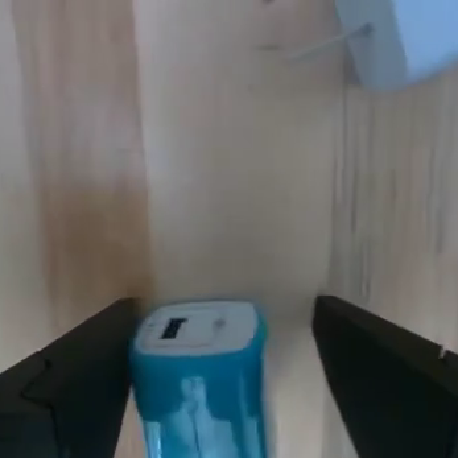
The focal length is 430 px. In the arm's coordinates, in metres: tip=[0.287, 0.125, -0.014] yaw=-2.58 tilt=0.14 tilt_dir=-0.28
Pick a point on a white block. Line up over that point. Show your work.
White block: at (441, 33)
Spot straight below the gripper: (232, 316)
Offset right in the picture ≈ 0.034 m
Offset up in the picture ≈ 0.061 m
Picture right, in the arm's axes = (cos(yaw), sin(yaw)) = (cos(-2.58), sin(-2.58)) = (-0.846, -0.533)
Picture up, in the arm's axes = (-sin(yaw), cos(yaw)) = (0.533, -0.846)
Move = offset right × picture right + offset up × picture up = 0.034 × (-0.846, -0.533) + 0.061 × (0.533, -0.846) = (0.004, -0.070) m
Target = tip + move = (0.287, 0.125) + (0.004, -0.070) = (0.291, 0.055) m
Distance to move = √(0.004² + (-0.070)²) = 0.070 m
Already lined up (within 0.02 m)? 0.070 ≥ 0.02, so no
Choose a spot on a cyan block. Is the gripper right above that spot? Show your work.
Cyan block: at (199, 384)
Spot straight below the gripper: (232, 316)
Offset right in the picture ≈ -0.005 m
Offset up in the picture ≈ 0.000 m
Picture right, in the arm's axes = (cos(yaw), sin(yaw)) = (cos(-2.58), sin(-2.58)) = (-0.846, -0.533)
Picture up, in the arm's axes = (-sin(yaw), cos(yaw)) = (0.533, -0.846)
Move = offset right × picture right + offset up × picture up = -0.005 × (-0.846, -0.533) + 0.000 × (0.533, -0.846) = (0.004, 0.003) m
Target = tip + move = (0.287, 0.125) + (0.004, 0.003) = (0.291, 0.128) m
Distance to move = √(0.004² + 0.003²) = 0.005 m
Lined up (within 0.02 m)? 0.005 < 0.02, so yes
